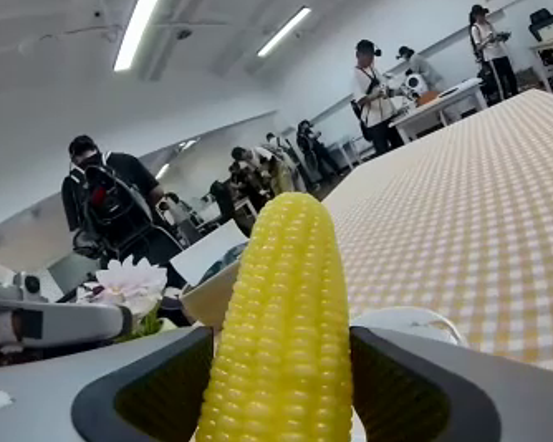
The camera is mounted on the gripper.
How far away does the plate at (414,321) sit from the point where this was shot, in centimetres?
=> Looks like 20.7cm.
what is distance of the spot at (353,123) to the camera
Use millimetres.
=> 4861mm, roughly.
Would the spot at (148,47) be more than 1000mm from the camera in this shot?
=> yes
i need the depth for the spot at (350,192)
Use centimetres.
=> Roughly 78.1cm.
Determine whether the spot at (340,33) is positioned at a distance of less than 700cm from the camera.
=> yes
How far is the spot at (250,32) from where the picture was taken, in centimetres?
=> Somewhere near 376.3cm.
